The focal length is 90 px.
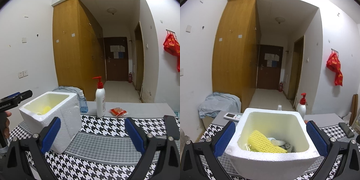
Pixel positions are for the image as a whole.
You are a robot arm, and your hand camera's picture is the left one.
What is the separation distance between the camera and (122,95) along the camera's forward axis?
2328 millimetres

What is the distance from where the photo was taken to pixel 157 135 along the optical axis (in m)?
0.224

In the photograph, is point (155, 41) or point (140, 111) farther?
point (155, 41)

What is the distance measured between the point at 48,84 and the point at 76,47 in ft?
2.735

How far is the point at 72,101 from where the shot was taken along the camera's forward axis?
286 millimetres

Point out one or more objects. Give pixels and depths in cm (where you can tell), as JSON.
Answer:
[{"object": "bench", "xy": [106, 144], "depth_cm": 25.5}, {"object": "white pump bottle", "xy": [100, 102], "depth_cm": 38.0}, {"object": "red packet", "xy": [117, 111], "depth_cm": 39.9}, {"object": "dark phone", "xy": [171, 128]}, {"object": "blue bottle", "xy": [83, 104], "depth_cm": 45.4}]

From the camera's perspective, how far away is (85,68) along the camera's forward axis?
1.611 meters

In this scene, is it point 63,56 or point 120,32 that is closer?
point 63,56

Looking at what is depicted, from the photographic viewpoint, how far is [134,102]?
6.247 feet

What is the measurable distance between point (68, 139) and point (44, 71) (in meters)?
1.406

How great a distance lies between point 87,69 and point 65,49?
0.602m

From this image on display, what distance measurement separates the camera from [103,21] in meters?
2.525

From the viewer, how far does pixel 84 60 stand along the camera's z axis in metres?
1.538

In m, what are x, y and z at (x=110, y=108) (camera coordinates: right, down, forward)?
(0.119, 0.109, 0.472)

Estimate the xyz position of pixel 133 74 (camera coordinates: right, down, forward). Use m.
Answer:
(1.713, -0.649, 2.993)

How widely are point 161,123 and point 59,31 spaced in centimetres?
190.9

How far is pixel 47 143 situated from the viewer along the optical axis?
67 mm
